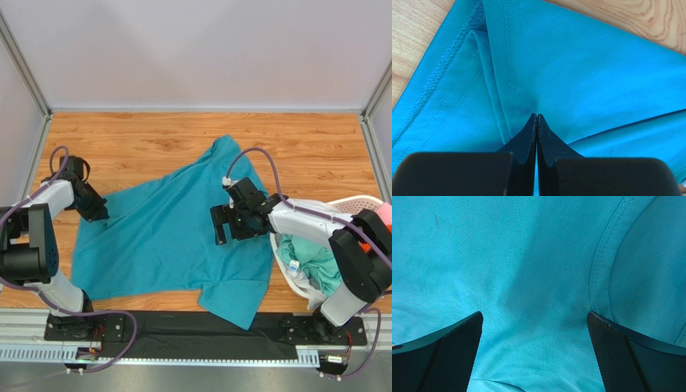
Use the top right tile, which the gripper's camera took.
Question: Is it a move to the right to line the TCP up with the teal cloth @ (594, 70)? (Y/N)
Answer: Y

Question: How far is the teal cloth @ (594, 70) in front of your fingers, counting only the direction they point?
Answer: 2.7 centimetres

